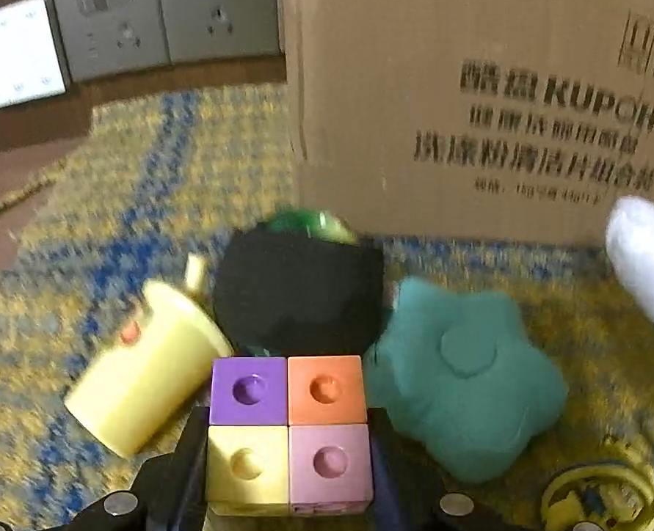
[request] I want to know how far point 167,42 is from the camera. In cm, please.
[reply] 29.9
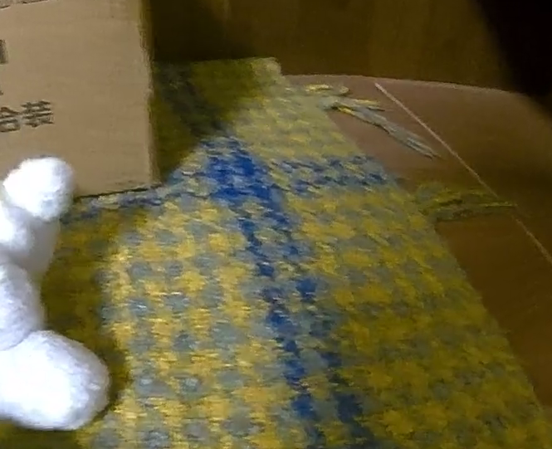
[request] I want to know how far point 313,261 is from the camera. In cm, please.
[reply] 22.9
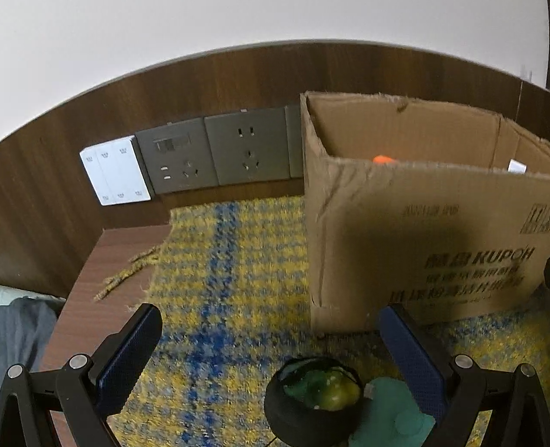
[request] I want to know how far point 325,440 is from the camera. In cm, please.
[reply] 11.2
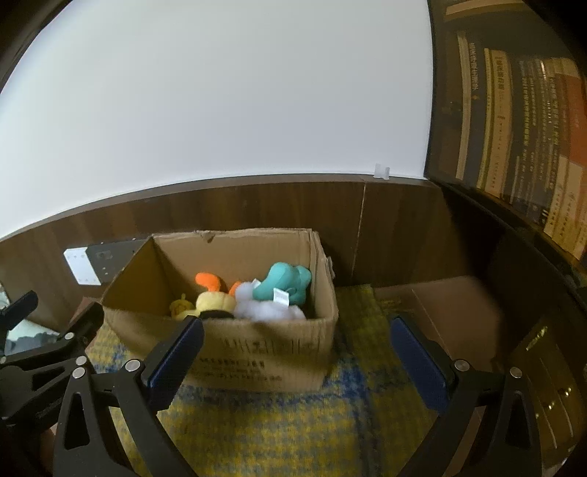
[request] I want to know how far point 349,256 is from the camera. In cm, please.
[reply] 36.8
